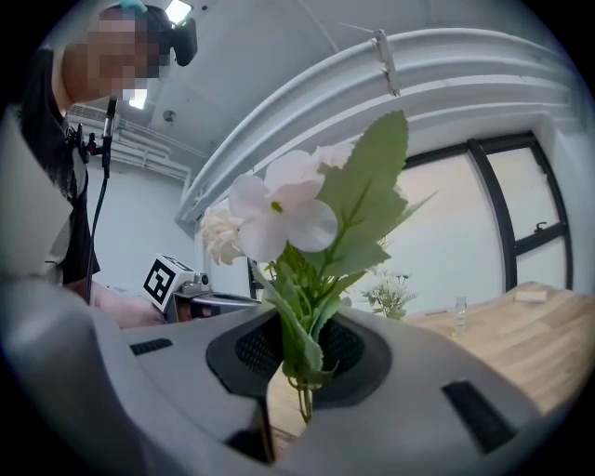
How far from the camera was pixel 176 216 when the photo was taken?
1.914 m

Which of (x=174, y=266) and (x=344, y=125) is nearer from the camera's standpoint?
(x=174, y=266)

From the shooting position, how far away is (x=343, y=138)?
0.956 meters

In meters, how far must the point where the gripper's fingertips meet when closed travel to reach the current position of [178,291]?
0.180

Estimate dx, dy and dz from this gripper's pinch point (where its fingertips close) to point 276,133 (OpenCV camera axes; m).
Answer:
(-0.157, -0.792, 0.781)

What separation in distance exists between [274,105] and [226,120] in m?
1.677

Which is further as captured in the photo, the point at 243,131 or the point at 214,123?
the point at 214,123

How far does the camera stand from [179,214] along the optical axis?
1.861 m

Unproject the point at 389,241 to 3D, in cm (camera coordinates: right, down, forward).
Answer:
(72.0, 5.2, 101.3)

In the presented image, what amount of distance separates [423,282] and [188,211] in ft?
10.286

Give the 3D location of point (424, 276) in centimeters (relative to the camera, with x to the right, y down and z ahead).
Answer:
(93.8, 31.4, 82.2)

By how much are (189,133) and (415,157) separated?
10.132 ft

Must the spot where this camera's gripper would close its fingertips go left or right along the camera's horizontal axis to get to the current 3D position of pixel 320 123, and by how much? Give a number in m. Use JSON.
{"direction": "right", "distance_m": 0.152}

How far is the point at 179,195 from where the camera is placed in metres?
2.130

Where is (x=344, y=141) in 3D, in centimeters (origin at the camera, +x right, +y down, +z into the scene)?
(35.3, -72.6, 95.1)

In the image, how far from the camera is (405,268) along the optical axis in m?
0.914

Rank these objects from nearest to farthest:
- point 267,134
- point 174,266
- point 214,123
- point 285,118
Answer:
point 174,266 < point 285,118 < point 267,134 < point 214,123

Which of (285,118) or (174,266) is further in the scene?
(285,118)

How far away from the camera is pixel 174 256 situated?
194.5cm

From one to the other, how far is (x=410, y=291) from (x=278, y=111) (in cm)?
156.8

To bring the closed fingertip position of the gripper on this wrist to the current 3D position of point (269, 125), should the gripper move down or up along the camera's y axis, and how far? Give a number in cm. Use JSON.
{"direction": "up", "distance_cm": 83.1}

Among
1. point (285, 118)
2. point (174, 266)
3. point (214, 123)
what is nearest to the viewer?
point (174, 266)

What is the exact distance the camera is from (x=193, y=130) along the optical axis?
65.42 inches

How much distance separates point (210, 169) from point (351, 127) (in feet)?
4.187

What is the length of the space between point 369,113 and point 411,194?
2.280 feet

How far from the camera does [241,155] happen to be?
3.628ft

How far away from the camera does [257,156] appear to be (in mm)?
1082
